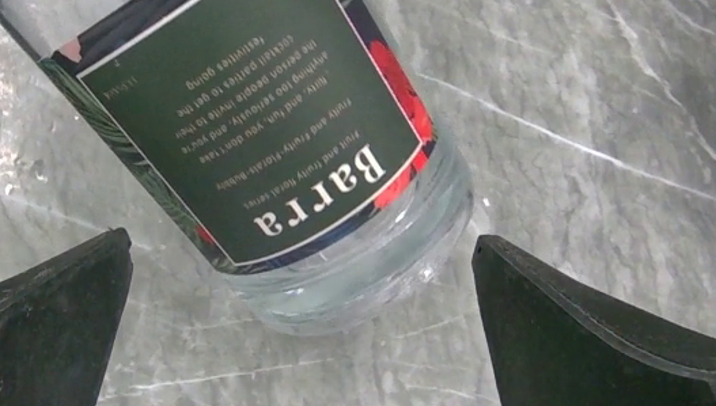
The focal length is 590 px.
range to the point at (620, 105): 13.1 inches
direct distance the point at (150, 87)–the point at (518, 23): 9.4 inches
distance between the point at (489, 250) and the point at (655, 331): 2.1 inches
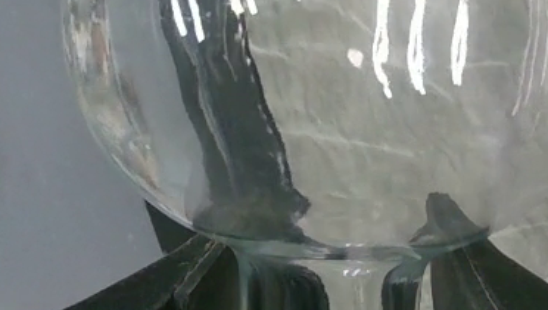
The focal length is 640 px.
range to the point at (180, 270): 4.1 inches
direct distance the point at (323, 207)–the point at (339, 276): 0.7 inches
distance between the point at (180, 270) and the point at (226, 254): 0.5 inches
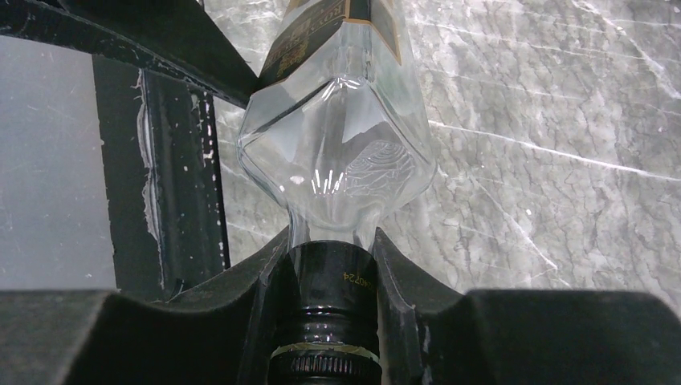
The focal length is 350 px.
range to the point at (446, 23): 10.9 inches
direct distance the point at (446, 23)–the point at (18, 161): 17.1 inches
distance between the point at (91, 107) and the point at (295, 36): 11.3 inches
